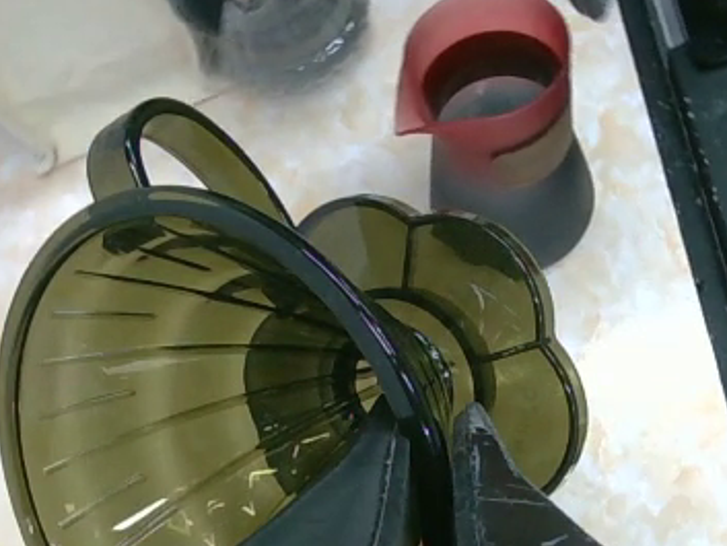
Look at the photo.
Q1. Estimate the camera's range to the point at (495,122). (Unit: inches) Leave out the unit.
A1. 13.0

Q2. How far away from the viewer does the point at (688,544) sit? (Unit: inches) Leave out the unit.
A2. 13.9

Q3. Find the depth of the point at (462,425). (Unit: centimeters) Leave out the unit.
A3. 12.7

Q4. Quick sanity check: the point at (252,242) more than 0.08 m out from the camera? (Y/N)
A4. Y

